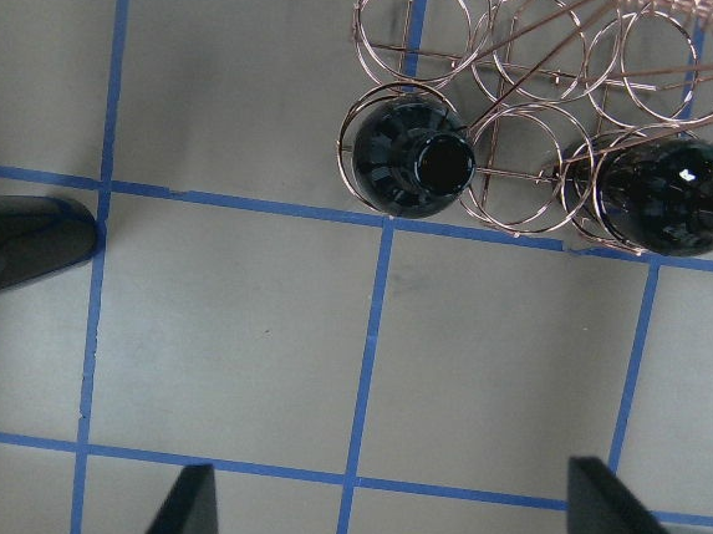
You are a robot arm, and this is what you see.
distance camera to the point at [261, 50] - 47.4 centimeters
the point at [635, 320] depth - 51.8 centimeters
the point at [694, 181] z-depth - 32.5 centimeters
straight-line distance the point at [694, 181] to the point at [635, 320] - 22.4 centimeters
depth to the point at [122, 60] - 47.2 centimeters
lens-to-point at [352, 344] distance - 51.3 centimeters
